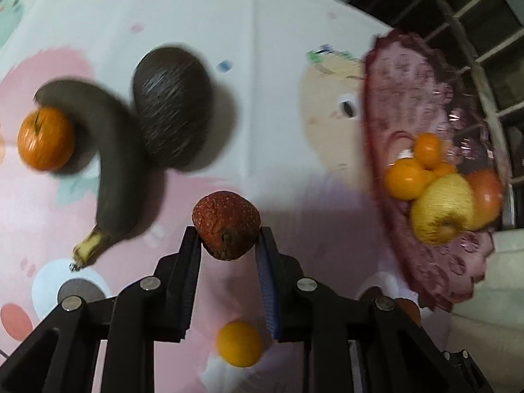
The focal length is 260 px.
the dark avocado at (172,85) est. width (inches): 1.9
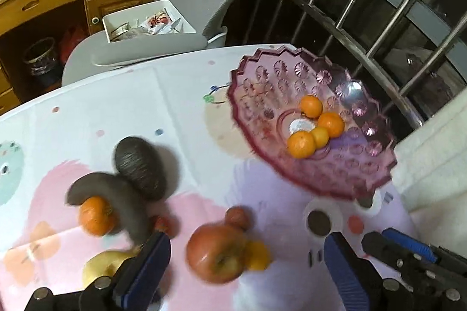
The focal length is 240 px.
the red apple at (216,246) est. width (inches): 2.3
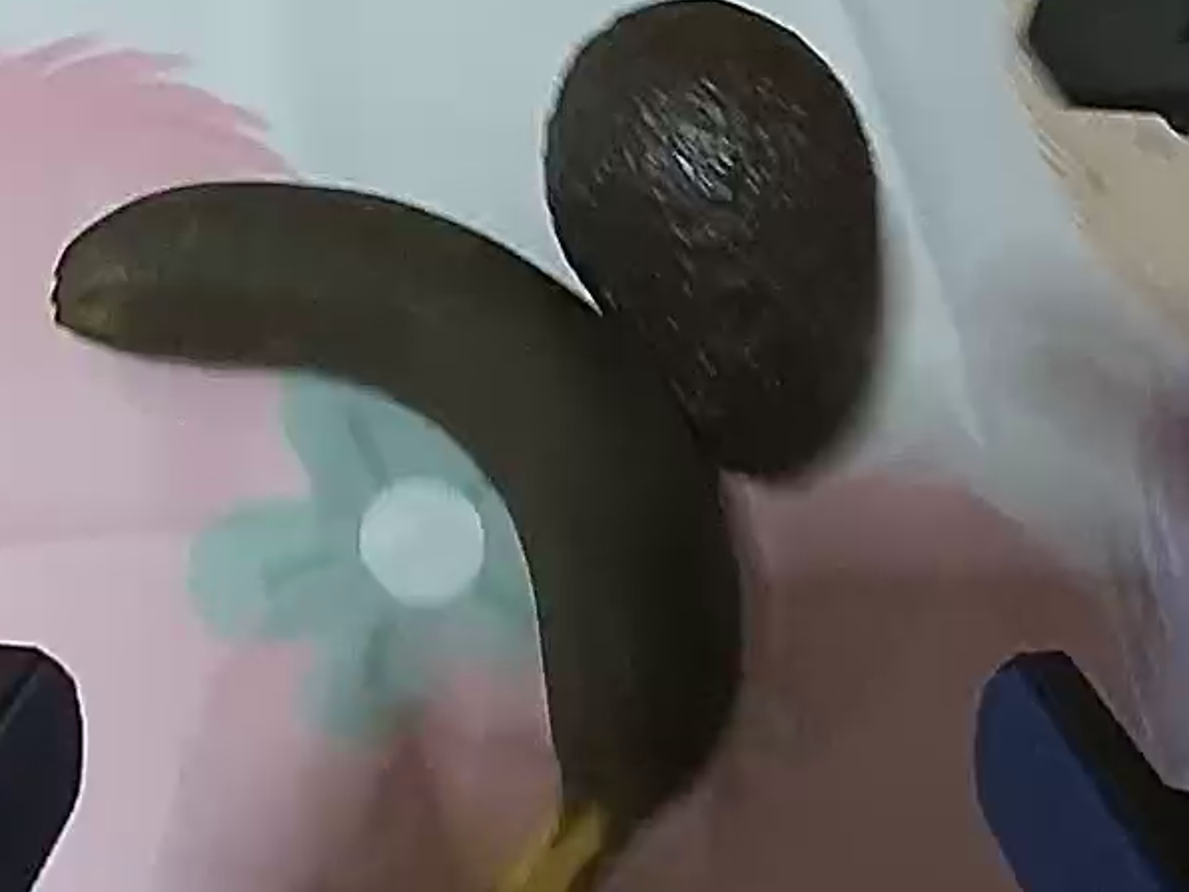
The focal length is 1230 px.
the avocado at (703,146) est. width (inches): 2.1
